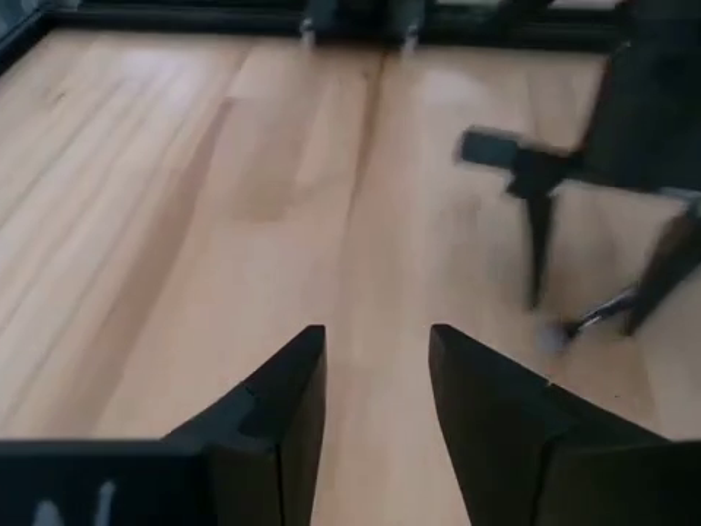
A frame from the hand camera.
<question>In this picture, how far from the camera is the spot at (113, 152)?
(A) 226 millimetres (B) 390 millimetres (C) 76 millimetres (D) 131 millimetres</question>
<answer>B</answer>
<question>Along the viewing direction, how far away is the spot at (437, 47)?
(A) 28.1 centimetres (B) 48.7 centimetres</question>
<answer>B</answer>
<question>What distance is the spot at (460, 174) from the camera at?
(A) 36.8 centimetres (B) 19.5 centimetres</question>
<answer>A</answer>
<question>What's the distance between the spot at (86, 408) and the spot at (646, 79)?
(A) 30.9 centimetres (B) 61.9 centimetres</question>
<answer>A</answer>
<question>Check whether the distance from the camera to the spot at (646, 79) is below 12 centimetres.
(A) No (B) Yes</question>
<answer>A</answer>
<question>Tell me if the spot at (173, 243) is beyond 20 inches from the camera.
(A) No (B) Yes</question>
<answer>A</answer>
